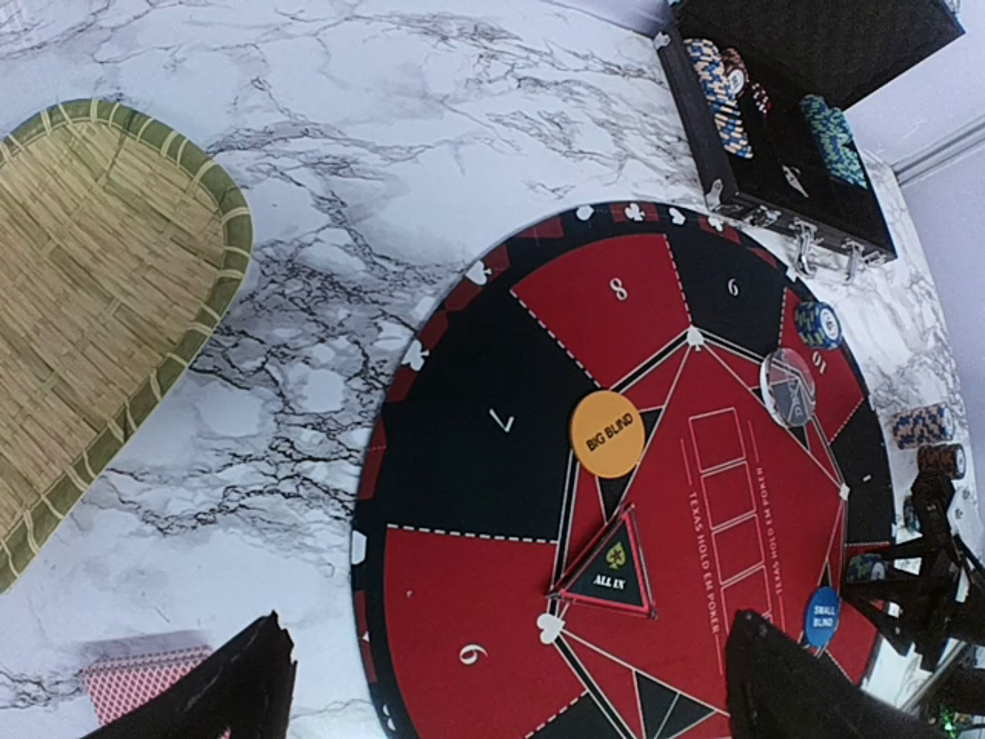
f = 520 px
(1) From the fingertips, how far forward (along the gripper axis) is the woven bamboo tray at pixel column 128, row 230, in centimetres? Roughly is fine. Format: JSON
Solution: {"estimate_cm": 15}
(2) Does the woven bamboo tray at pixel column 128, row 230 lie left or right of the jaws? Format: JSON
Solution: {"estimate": "left"}
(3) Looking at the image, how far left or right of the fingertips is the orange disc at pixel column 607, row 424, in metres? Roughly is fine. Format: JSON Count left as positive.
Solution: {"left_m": -0.06}
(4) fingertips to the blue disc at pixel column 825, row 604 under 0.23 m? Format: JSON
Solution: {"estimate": false}
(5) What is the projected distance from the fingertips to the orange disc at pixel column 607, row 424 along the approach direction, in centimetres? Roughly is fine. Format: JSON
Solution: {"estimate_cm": 19}
